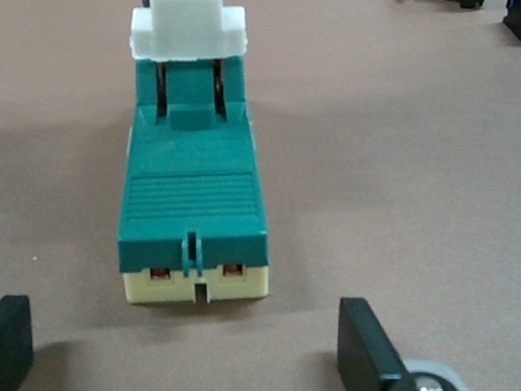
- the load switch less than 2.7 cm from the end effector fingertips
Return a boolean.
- false
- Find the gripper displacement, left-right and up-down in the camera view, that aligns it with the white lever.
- 0.1 cm right and 9.7 cm up to line up with the white lever.
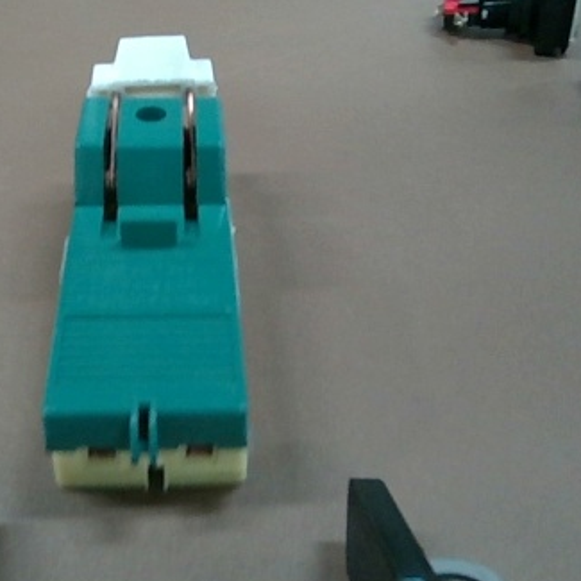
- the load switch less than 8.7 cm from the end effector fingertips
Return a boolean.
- true
